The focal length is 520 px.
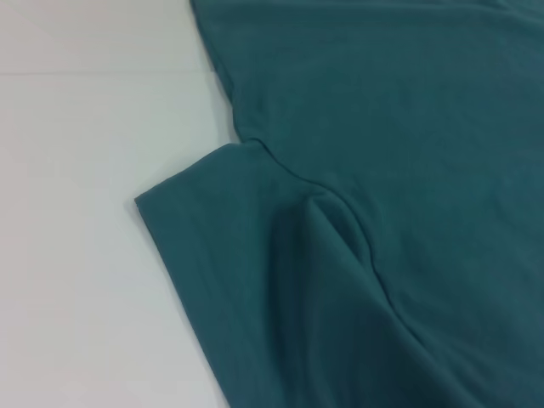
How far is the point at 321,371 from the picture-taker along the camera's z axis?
21.9cm

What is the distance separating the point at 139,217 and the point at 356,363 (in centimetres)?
12.4

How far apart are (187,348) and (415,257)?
0.416ft

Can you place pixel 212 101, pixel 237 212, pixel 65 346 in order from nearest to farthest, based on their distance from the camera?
pixel 65 346
pixel 237 212
pixel 212 101

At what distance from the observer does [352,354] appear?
0.226m

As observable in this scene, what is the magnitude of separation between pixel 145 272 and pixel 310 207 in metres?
0.088

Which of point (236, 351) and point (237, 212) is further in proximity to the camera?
point (237, 212)

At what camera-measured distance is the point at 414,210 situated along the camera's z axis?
0.292 metres

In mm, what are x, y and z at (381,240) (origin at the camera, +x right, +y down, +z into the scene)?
(60, 18, 273)

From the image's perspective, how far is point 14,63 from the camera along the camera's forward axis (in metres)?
0.319

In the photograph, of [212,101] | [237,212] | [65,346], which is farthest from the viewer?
[212,101]

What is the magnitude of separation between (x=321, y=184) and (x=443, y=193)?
74mm

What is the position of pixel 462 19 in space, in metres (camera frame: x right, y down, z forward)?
(0.178, -0.170, 0.474)

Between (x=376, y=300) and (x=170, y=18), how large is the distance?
0.266 meters

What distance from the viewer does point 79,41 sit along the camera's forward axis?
1.137 feet

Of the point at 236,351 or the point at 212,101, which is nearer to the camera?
the point at 236,351

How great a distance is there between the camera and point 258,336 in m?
0.225

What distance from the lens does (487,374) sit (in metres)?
0.232

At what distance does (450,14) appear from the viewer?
47.5 centimetres

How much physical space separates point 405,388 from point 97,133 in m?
0.206

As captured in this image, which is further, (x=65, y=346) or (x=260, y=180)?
(x=260, y=180)

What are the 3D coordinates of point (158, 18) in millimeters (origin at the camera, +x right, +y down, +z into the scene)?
(-80, -139, 385)

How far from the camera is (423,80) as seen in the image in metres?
0.392
